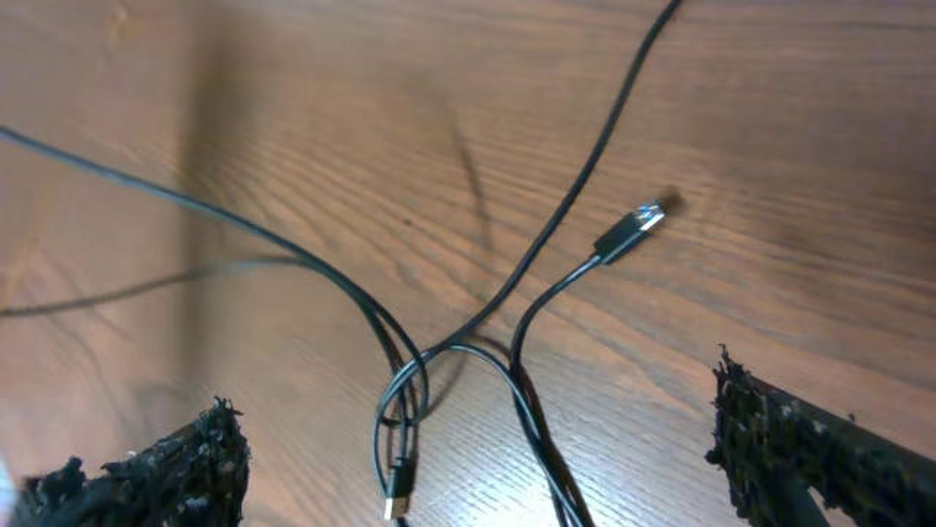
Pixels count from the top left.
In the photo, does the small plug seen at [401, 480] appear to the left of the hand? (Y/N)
Y
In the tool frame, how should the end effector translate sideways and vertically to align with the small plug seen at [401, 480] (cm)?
left: 3.9 cm, down: 17.4 cm
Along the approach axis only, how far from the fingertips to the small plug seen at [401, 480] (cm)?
approximately 13.8 cm
